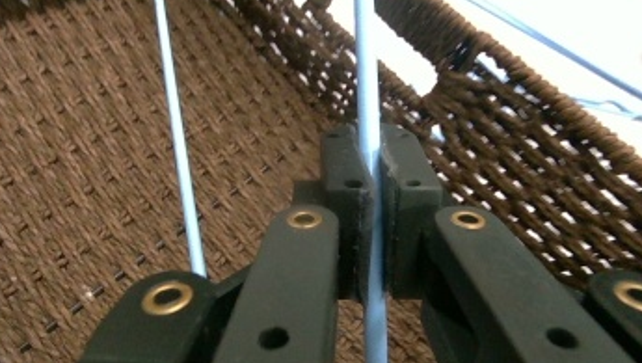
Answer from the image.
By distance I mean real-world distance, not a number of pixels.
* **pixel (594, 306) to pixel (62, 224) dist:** 8.6 inches
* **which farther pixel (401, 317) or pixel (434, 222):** pixel (401, 317)
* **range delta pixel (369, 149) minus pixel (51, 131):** -4.6 inches
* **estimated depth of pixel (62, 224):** 7.9 inches
